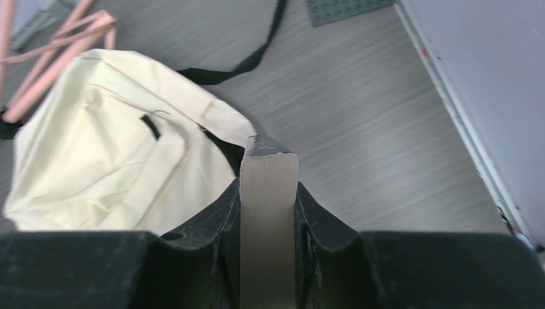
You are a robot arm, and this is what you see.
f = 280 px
A string stretched from the point at <340, 56> to the point at <481, 212> would measure 12.6 inches.
Looking through the camera, the point at <443, 109> is about 16.6 inches away.
As far as I can tell, the point at <228, 217> is 3.7 inches from the camera.
